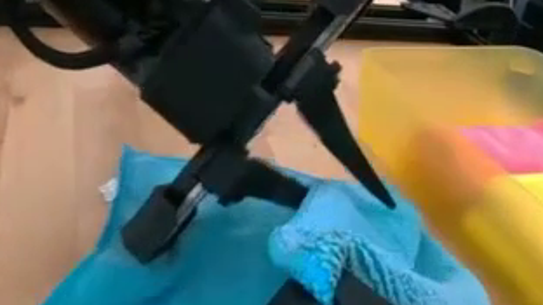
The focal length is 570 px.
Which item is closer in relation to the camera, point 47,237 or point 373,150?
point 47,237

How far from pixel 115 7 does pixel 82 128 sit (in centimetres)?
18.8

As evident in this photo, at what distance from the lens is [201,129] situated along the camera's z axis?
9.64 inches

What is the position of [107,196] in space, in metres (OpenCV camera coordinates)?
(-0.102, 0.027, 0.347)

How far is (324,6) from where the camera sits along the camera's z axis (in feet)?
0.902

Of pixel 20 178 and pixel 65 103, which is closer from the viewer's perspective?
pixel 20 178

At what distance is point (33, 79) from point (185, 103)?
0.274 m

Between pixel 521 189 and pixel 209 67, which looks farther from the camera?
pixel 521 189

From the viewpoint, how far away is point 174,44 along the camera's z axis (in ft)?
0.766

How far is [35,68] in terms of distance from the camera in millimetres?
476

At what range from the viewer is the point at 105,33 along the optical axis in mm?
257

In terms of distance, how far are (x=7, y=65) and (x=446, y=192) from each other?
36.4cm

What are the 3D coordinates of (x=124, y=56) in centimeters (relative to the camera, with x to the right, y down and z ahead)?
(-6.7, -4.3, 26.0)

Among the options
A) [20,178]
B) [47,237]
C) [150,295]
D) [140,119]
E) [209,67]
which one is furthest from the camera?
[140,119]

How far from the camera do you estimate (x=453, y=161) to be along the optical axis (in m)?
0.367

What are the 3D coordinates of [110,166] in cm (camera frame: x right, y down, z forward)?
(-10.7, 1.0, 37.4)

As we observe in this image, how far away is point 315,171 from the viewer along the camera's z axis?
16.11 inches

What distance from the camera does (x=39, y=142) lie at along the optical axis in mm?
387

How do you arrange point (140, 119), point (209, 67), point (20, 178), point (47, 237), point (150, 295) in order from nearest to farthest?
1. point (209, 67)
2. point (150, 295)
3. point (47, 237)
4. point (20, 178)
5. point (140, 119)

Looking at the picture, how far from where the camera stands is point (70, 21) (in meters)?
0.253

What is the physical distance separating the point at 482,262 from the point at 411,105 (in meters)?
0.118

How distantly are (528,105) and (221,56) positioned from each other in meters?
0.365

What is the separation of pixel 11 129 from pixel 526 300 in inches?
13.78
